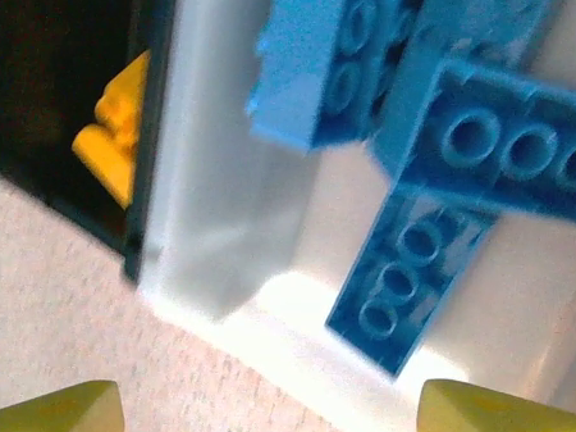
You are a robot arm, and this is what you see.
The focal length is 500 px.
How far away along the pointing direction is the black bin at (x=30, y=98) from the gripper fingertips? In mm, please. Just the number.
157
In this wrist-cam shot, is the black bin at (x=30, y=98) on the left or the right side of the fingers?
left
